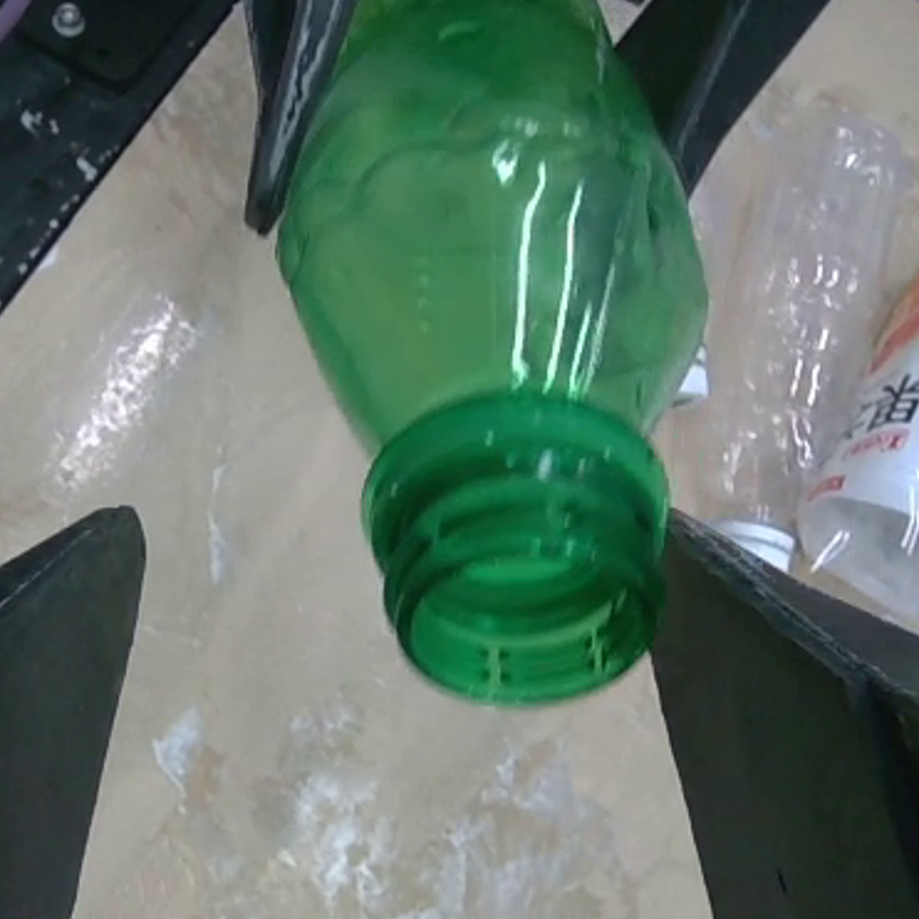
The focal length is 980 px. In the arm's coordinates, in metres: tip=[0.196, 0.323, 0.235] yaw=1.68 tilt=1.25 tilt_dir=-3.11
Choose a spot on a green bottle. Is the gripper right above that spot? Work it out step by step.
Green bottle: pixel (489, 261)
Spot straight below the gripper: (387, 531)
Offset right in the image ≈ 0.000 m
Offset up in the image ≈ 0.019 m
Image right, in the arm's axes = (cos(yaw), sin(yaw)) = (cos(1.68), sin(1.68)) = (-0.109, 0.994)
Image up, in the arm's axes = (-sin(yaw), cos(yaw)) = (-0.994, -0.109)
Move = offset right · image right + offset up · image up = 0.000 · (-0.109, 0.994) + 0.019 · (-0.994, -0.109) = (-0.019, -0.002) m
Target = tip + move = (0.196, 0.323) + (-0.019, -0.002) = (0.177, 0.321) m
Distance to move = √((-0.019)² + (-0.002)²) = 0.019 m
Lined up (within 0.02 m)? 0.019 < 0.02, so yes
